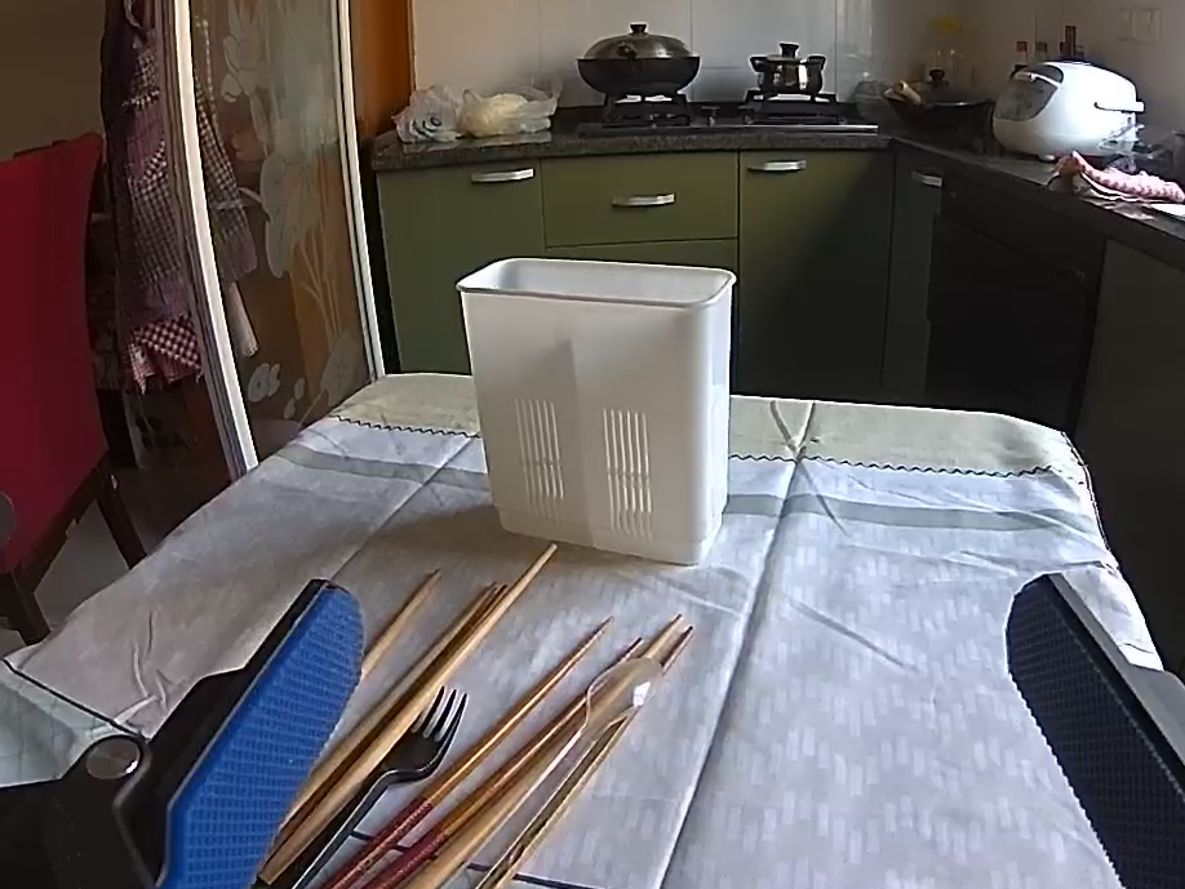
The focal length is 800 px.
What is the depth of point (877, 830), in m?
0.274
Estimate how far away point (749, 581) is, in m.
0.431
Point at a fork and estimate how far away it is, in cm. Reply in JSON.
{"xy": [412, 759], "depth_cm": 30.7}
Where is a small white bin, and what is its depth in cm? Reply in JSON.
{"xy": [599, 363], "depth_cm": 40.6}
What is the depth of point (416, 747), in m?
0.314
